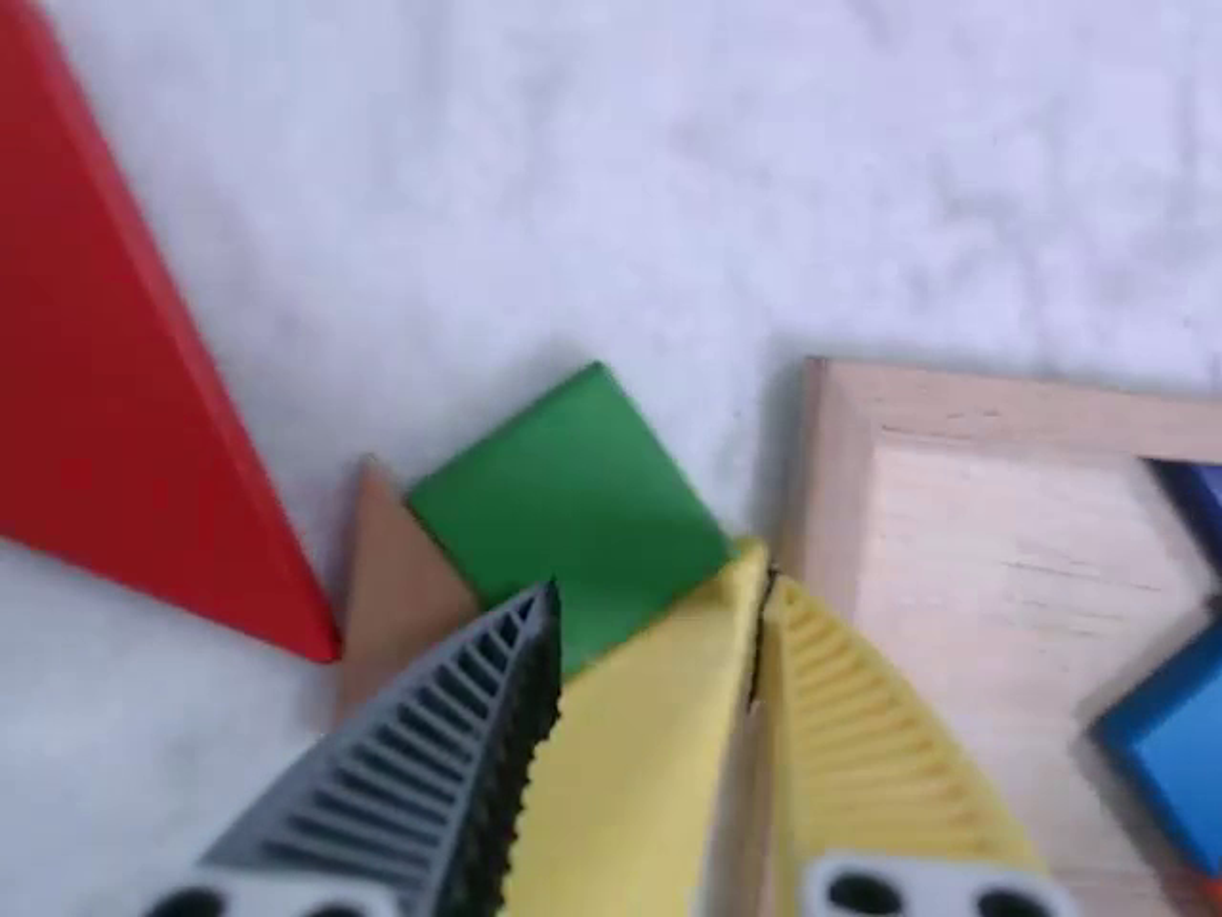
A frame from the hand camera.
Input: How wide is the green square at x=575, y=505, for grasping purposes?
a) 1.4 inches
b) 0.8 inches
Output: a
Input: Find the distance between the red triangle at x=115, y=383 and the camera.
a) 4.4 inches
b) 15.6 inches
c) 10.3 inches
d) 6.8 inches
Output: a
